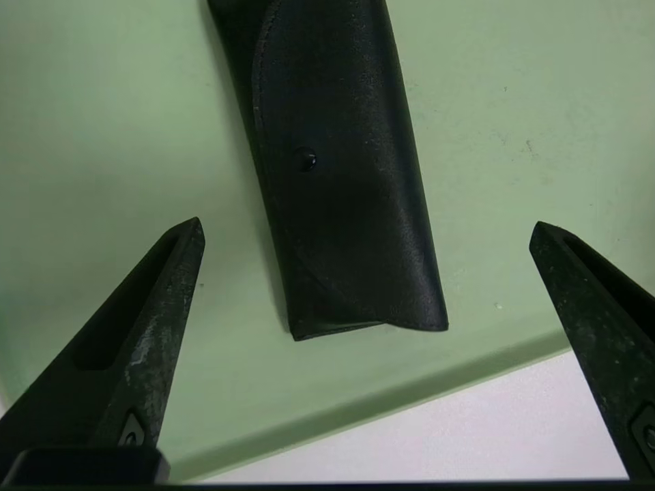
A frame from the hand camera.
In camera coordinates, the case at column 342, row 171 has a depth of 18.1cm.
In camera coordinates, the spot at pixel column 282, row 471 has a depth of 22.4cm.
In camera coordinates, the spot at pixel column 127, row 302 has a depth of 8.9cm.
In camera coordinates, the spot at pixel column 202, row 64 has a depth of 19.7cm.
In camera coordinates, the spot at pixel column 79, row 103 has a depth of 18.8cm.
In camera coordinates, the spot at pixel column 437, row 158 has a depth of 22.4cm.
